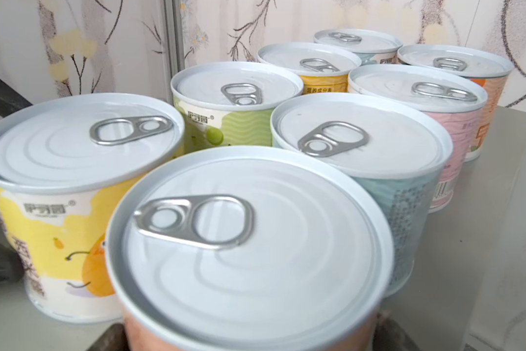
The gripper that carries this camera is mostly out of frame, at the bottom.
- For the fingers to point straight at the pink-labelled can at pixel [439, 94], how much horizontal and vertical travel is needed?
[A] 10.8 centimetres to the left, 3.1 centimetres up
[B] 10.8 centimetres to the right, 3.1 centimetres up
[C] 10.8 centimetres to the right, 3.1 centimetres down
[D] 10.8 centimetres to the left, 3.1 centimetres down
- [B]
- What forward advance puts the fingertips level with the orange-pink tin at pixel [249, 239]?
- 0.8 centimetres
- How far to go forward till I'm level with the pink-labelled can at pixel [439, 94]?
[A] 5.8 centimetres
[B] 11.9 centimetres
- [B]
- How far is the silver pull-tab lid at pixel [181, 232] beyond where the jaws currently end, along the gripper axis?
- 1.0 centimetres
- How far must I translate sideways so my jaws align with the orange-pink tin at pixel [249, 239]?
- 0.1 centimetres to the right
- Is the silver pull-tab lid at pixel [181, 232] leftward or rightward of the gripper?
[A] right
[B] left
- [B]
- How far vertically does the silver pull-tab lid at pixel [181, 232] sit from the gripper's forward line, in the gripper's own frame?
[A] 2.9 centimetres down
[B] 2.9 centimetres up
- [B]
